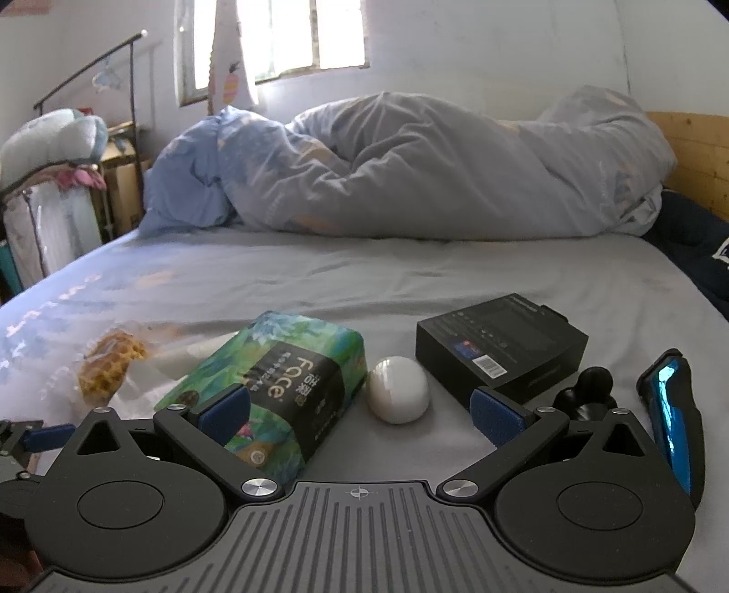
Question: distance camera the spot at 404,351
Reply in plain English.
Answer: From the viewpoint of this photo, the spot at 404,351 is 315 millimeters away.

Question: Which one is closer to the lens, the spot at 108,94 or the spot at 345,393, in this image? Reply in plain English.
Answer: For the spot at 108,94 versus the spot at 345,393, closer to the camera is the spot at 345,393.

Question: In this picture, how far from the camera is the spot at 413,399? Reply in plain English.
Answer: Seen from the camera, the spot at 413,399 lies at a depth of 238 millimeters.

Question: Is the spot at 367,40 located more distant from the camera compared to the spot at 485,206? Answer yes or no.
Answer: Yes

